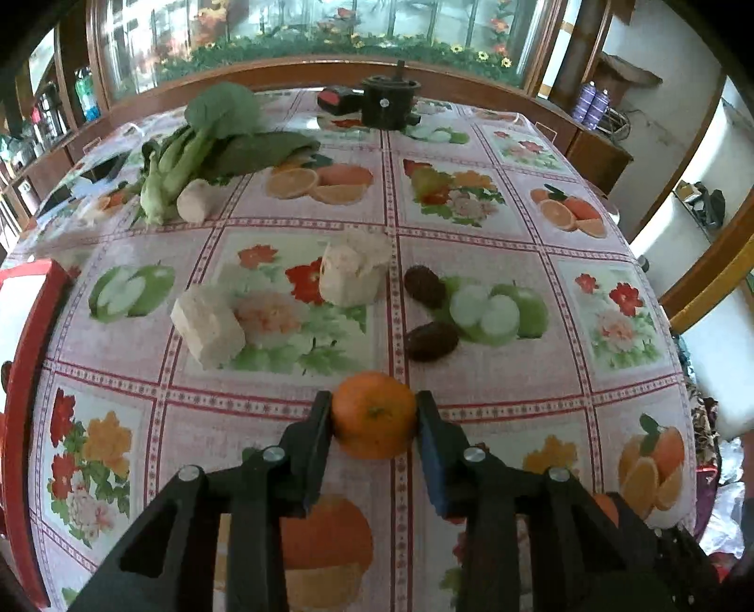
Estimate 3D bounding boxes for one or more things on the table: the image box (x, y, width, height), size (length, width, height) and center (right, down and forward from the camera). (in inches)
dark brown oval fruit: [403, 265, 43, 44]; [1.0, 0.6, 0.6]; [1.0, -0.3, 6.2] in

